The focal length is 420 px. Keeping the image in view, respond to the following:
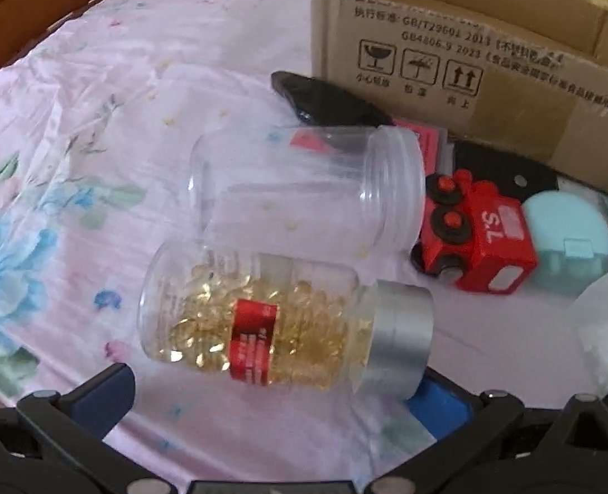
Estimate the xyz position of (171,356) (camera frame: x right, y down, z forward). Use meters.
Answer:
(-0.042, 0.035, 0.126)

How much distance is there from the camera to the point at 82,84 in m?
0.268

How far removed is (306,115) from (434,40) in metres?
0.080

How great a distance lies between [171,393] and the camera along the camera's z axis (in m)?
0.144

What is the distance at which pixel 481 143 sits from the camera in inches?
8.97

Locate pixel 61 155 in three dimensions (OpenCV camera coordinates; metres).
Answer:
(-0.147, -0.058, 0.219)

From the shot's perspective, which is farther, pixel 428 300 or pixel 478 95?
pixel 478 95

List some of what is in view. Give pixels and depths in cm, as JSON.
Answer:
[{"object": "pink cloth", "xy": [64, 129], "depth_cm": 23.3}]

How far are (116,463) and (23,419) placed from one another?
0.031m

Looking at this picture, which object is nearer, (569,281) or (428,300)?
(428,300)

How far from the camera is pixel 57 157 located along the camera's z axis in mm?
218

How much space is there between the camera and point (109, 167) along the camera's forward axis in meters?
0.214

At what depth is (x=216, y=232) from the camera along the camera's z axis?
18.2cm

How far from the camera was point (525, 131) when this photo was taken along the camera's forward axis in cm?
21.0

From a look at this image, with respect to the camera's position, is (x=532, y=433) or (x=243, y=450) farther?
(x=243, y=450)

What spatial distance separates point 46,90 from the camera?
0.876 feet

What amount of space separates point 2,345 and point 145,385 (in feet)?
0.244

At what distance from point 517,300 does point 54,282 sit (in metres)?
0.215
